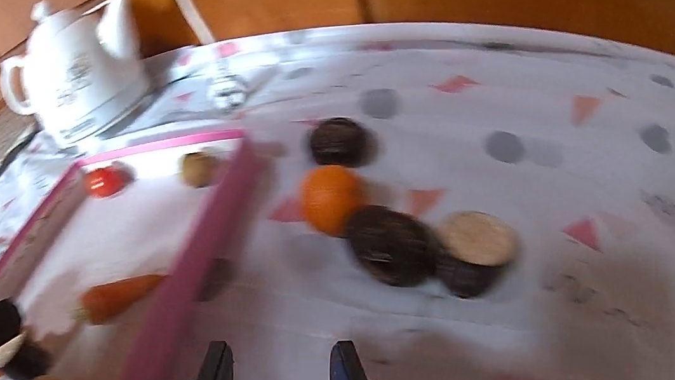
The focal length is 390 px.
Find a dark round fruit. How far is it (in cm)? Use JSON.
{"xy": [389, 243], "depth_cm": 17.3}
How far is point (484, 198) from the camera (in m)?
0.211
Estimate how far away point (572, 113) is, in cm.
21.5
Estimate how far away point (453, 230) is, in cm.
17.1
